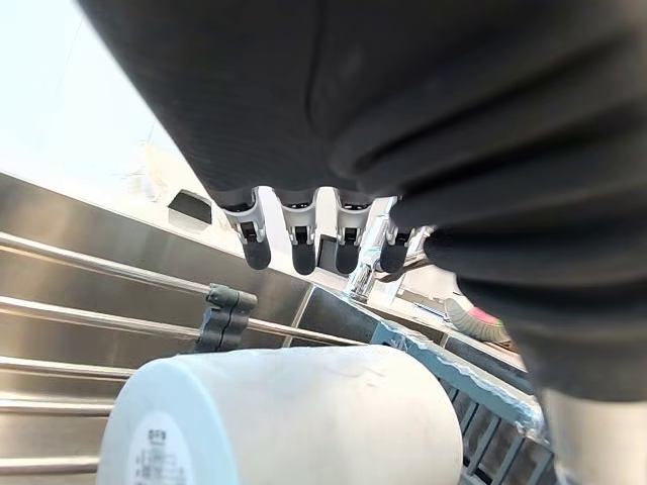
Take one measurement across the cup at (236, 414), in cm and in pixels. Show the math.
Actual span: about 15.0 cm
Edge pixels: (110, 414), (455, 414)
Apparent span = 455 - 110 = 345 px
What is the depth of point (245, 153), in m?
0.082
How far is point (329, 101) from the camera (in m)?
0.064
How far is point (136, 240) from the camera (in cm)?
30.9
